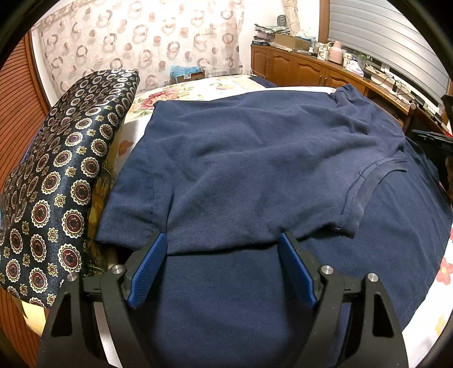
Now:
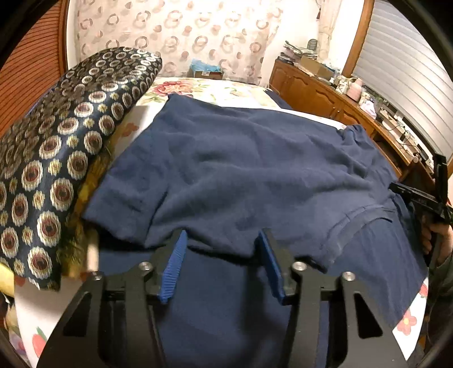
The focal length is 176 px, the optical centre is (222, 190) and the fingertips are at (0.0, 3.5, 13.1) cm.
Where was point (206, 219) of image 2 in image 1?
[219, 212]
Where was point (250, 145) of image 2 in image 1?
[246, 129]
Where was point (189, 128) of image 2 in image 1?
[181, 129]
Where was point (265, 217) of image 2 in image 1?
[278, 195]
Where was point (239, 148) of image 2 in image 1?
[236, 135]
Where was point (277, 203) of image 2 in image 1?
[287, 179]
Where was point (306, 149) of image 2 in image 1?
[303, 120]
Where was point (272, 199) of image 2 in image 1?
[281, 176]
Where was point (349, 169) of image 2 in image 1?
[350, 129]
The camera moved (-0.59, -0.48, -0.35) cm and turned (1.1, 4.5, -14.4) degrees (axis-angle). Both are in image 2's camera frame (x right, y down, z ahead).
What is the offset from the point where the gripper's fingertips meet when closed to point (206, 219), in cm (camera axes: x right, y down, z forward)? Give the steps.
Same point in image 1: (219, 212)
Lens distortion: small
Corrected for the turn = (219, 212) rotated by (-1.1, -4.5, 14.4) degrees = (199, 212)
Disparity in x = 199 - 206 = -7 px, too small to triangulate
Depth ~ 12.9 cm
Right of the camera = (x - centre x) * depth / focal length = (206 - 222) * 12.9 / 176 = -1.2 cm
Down from the camera = (y - centre y) * depth / focal length = (219 - 190) * 12.9 / 176 = 2.1 cm
Offset = (right, down, depth) - fingertips = (-1.2, 2.1, 12.9) - (0.0, 3.5, 13.1) = (-1.2, -1.4, -0.2) cm
Between the fingers? maybe
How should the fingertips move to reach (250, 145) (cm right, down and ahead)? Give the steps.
Same point in image 1: (246, 129)
Lens distortion: small
Corrected for the turn = (246, 129) rotated by (-1.1, -4.5, 14.4) degrees = (246, 139)
Disparity in y = 139 - 145 = -6 px, too small to triangulate
Depth ~ 17.4 cm
Right of the camera ~ 2.9 cm
Down from the camera ~ -4.6 cm
Offset = (right, down, depth) - fingertips = (2.9, -4.6, 17.4) - (0.0, 3.5, 13.1) = (2.9, -8.1, 4.3) cm
Between the fingers? no
